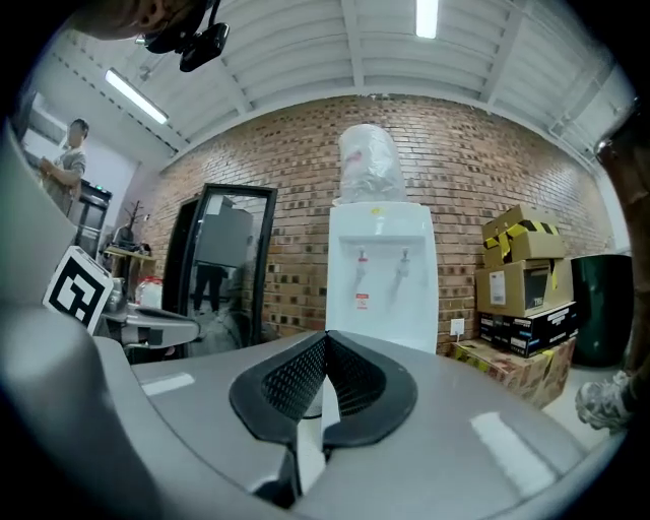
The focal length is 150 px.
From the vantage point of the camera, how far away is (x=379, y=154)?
1.598 ft

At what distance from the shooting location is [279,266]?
90.2 centimetres

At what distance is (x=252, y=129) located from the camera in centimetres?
131.3

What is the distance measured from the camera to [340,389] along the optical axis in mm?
85

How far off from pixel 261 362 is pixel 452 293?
0.942 metres

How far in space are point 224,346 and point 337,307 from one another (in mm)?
599

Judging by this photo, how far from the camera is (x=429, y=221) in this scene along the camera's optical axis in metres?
0.376

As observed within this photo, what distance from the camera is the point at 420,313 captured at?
0.356 metres

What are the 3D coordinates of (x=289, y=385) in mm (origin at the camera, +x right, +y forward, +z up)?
(-20, 66, -68)

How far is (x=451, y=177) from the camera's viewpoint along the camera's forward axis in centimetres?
78.8

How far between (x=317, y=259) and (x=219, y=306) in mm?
546

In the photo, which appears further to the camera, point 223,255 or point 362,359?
point 223,255

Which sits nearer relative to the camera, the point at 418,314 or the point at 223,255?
the point at 418,314

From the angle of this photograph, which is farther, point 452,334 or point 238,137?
point 238,137

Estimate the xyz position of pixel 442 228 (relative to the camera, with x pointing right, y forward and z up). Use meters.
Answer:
(0.658, 0.748, 0.166)

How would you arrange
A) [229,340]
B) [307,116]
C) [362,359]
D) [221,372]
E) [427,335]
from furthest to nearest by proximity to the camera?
1. [307,116]
2. [229,340]
3. [427,335]
4. [362,359]
5. [221,372]

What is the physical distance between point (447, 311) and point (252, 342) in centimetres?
94.7

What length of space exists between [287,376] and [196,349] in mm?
786

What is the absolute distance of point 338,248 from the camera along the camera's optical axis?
0.418m

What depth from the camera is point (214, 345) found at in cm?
54.6

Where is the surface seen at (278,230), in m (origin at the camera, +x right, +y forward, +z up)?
(-0.313, 0.955, 0.174)

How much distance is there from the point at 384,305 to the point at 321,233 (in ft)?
1.961

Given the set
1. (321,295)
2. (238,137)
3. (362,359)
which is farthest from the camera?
(238,137)
